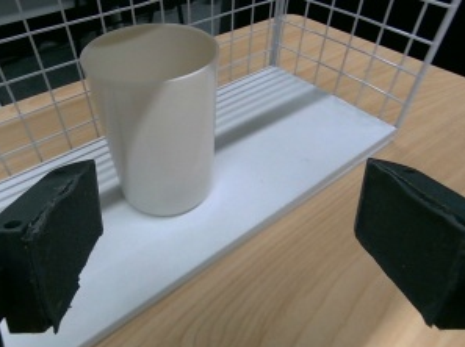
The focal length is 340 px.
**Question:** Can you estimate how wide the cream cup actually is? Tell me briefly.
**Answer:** Probably around 6.3cm.

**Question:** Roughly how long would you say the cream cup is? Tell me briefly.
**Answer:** That's around 11.8cm.

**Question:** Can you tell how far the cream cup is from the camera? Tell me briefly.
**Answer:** About 16.9cm from the camera.

